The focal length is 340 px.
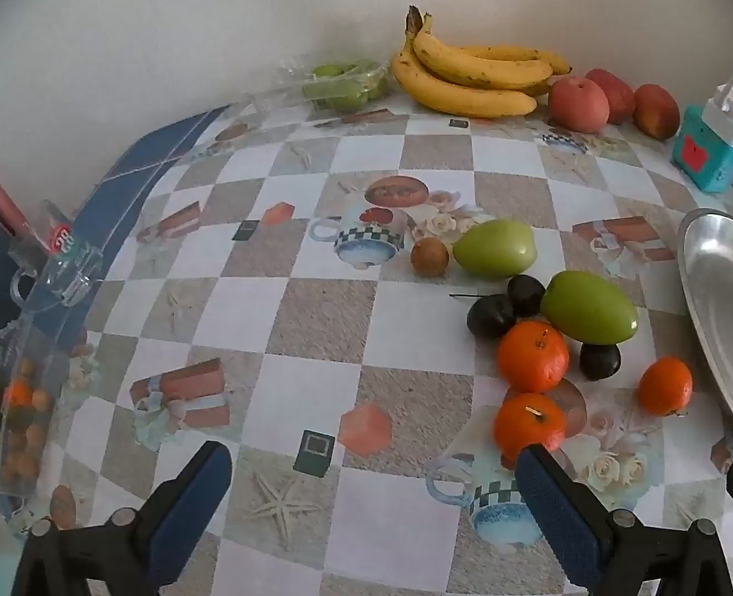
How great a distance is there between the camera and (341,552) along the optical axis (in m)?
0.143

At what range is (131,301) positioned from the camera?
0.908ft

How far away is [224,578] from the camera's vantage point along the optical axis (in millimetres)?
138

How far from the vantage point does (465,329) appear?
0.203 meters

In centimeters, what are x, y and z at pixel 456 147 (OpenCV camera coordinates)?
(8.5, -14.7, 30.1)

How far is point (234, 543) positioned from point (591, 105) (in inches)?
19.37

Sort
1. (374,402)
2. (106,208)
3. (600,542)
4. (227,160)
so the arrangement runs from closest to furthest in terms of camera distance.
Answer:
(600,542)
(374,402)
(227,160)
(106,208)

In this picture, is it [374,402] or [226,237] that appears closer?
[374,402]

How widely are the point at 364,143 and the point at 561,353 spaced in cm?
27.3

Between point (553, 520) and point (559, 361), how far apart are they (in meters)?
0.105

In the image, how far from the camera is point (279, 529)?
0.506ft

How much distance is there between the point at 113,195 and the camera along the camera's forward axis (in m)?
0.428

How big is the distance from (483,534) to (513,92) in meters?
0.403

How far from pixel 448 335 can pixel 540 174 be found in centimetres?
18.4

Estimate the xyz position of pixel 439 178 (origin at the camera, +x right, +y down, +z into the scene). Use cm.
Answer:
(6.2, -10.4, 28.0)

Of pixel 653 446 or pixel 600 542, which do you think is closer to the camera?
pixel 600 542

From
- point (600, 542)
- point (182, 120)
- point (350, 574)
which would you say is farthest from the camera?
point (182, 120)

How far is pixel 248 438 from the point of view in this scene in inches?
7.34

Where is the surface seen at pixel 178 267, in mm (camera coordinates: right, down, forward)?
(-174, -33, 285)

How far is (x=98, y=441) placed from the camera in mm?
201

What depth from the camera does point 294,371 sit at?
0.207 m

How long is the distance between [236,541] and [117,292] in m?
0.275

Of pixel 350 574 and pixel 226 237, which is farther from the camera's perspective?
pixel 226 237
